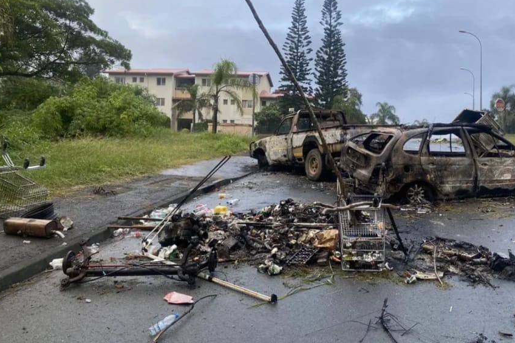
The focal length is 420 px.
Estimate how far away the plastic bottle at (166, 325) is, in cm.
322.5
